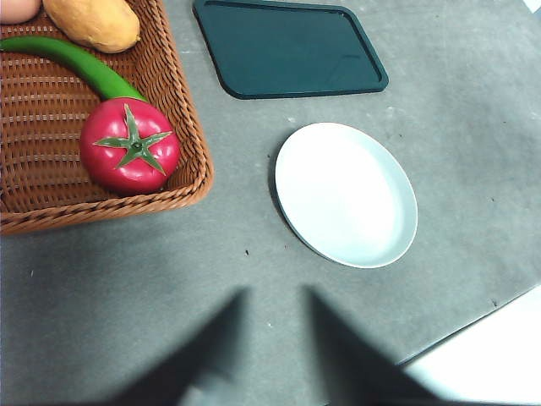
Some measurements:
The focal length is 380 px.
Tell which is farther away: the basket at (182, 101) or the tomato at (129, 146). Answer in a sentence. Comparing how far the basket at (182, 101) and the tomato at (129, 146) are from the camera, the farther is the basket.
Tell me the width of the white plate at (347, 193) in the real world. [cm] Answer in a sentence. The real-world width of the white plate at (347, 193) is close to 18.8cm.
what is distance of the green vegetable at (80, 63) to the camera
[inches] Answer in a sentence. The distance between the lens and the green vegetable at (80, 63) is 14.1in.
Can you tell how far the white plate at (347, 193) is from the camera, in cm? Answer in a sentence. In camera coordinates, the white plate at (347, 193) has a depth of 46.0cm.
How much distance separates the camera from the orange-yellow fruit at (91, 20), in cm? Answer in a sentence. The orange-yellow fruit at (91, 20) is at a depth of 36.1cm.
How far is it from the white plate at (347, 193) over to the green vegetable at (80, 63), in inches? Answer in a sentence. Between the white plate at (347, 193) and the green vegetable at (80, 63), the distance is 12.1in.
